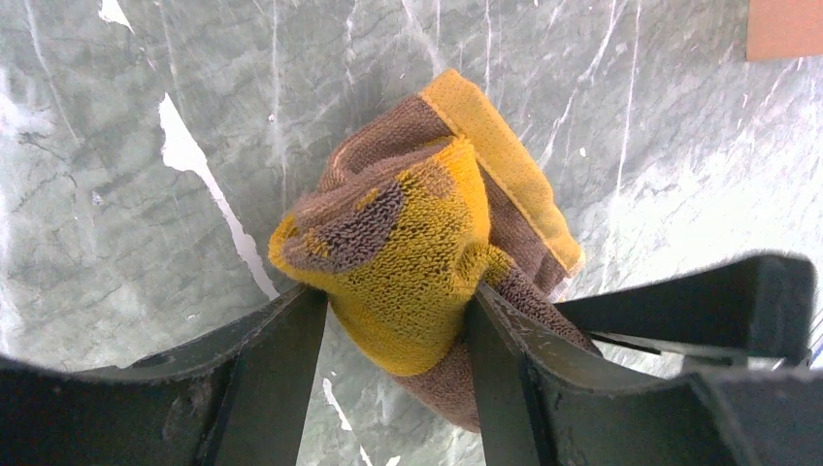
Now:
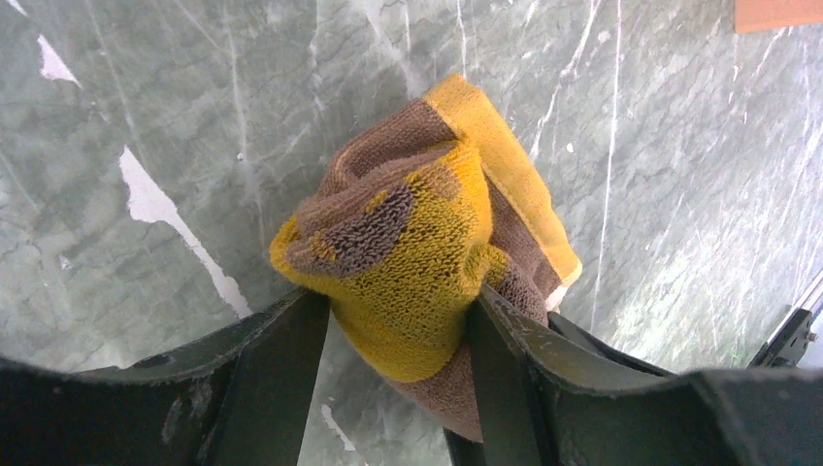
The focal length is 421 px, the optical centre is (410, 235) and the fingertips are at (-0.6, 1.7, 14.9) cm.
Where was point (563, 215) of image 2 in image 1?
[572, 217]
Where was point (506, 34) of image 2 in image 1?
[529, 34]
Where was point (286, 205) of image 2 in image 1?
[310, 171]
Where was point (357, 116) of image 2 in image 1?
[384, 93]
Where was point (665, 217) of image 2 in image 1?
[671, 234]
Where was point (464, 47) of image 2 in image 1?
[489, 41]
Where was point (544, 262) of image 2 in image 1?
[548, 255]
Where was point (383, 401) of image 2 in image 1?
[383, 383]
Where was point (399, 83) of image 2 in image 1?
[426, 67]
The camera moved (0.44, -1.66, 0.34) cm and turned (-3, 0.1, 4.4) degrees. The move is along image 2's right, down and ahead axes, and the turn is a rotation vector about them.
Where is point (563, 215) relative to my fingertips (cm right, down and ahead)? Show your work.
In image 1: (572, 217)
Lens distortion: small
Corrected for the turn = (572, 217) rotated by (3, -0.1, -4.4) degrees = (569, 182)
Shift in y = 182 - 215 = -33 px
Pixels from centre = 182 - 235 = -53 px
Depth = (focal length * move down - pixels from centre * move ahead) / shift = (421 * (-1.66) - (-53) * 0.34) / (-33) = (-698.86 - (-18.02)) / (-33) = -680.84 / (-33) = 20.6 cm
Right of the camera = (x - centre x) * depth / focal length = (563 - 410) * 20.6 / 421 = 7.5 cm
Down from the camera = (y - centre y) * depth / focal length = (215 - 235) * 20.6 / 421 = -1.0 cm
Offset = (right, down, depth) - fingertips = (7.5, -1.0, 20.6) - (-0.6, 1.7, 14.9) = (8.1, -2.7, 5.7) cm
If I closed now, would that point be between the fingertips? no
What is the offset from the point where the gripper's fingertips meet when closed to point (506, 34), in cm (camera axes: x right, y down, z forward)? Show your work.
In image 1: (529, 34)
Lens distortion: small
Corrected for the turn = (529, 34) rotated by (3, -0.1, -4.4) degrees = (514, -3)
Shift in y = -3 - 34 = -37 px
Pixels from centre = -3 - 235 = -238 px
Depth = (focal length * move down - pixels from centre * move ahead) / shift = (421 * (-1.66) - (-238) * 0.34) / (-37) = (-698.86 - (-80.92)) / (-37) = -617.94 / (-37) = 16.7 cm
Right of the camera = (x - centre x) * depth / focal length = (506 - 410) * 16.7 / 421 = 3.8 cm
Down from the camera = (y - centre y) * depth / focal length = (34 - 235) * 16.7 / 421 = -8.0 cm
Offset = (right, down, depth) - fingertips = (3.8, -8.0, 16.7) - (-0.6, 1.7, 14.9) = (4.4, -9.7, 1.8) cm
If I closed now, would that point be between the fingertips? no
